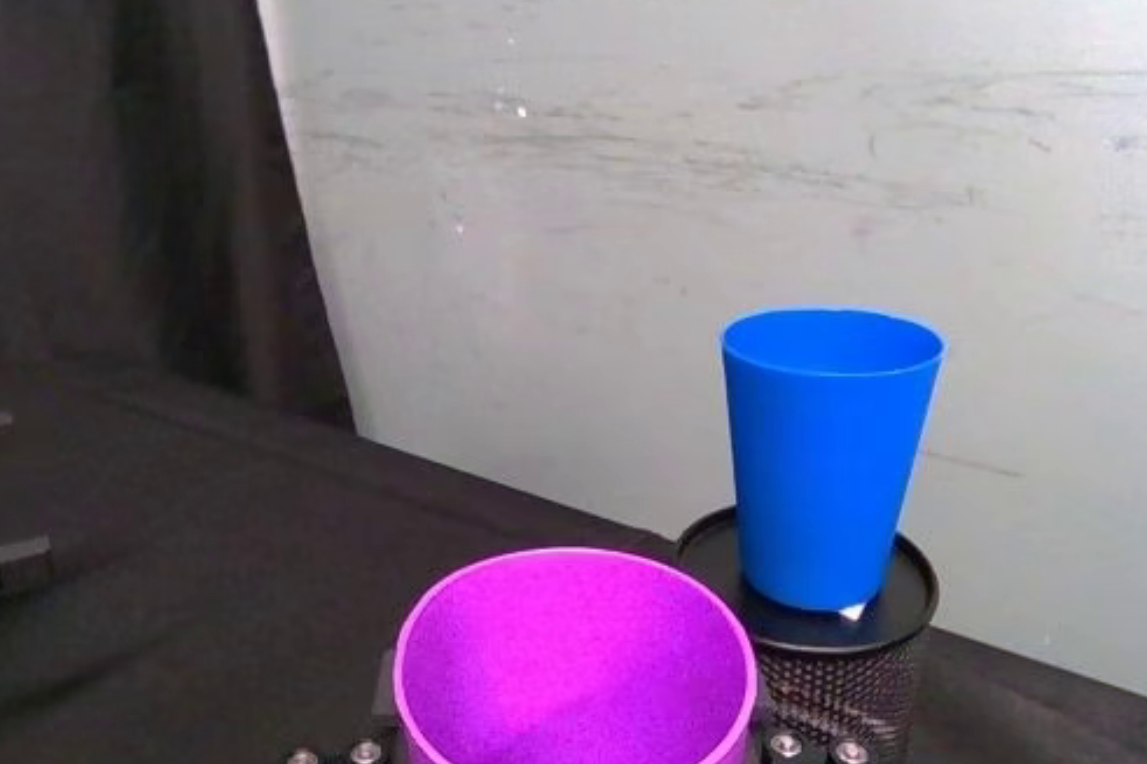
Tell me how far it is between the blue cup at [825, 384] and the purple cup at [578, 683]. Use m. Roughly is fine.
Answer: 0.12 metres
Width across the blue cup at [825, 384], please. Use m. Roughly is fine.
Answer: 0.05 metres
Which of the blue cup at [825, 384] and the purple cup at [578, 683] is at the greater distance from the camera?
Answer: the blue cup
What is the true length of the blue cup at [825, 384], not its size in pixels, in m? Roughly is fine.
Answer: 0.10 metres
